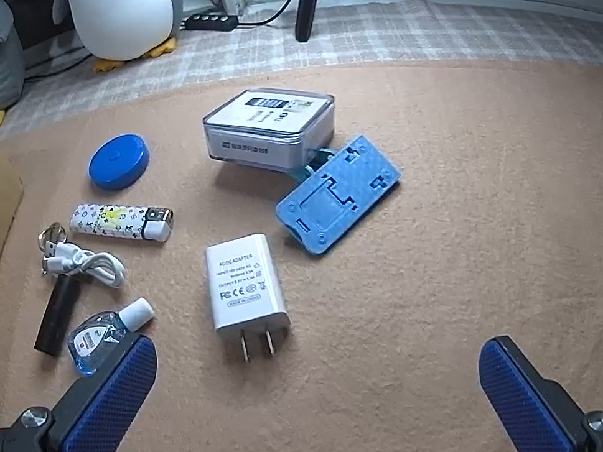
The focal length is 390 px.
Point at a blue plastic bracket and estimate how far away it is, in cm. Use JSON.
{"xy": [337, 196], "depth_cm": 22.2}
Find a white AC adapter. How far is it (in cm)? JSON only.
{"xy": [245, 285], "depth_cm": 18.3}
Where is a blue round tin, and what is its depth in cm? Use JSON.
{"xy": [118, 162], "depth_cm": 25.4}
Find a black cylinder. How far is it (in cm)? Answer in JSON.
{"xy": [58, 314], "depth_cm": 18.9}
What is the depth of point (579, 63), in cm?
31.9
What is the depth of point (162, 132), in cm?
28.7
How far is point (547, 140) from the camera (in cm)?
25.3
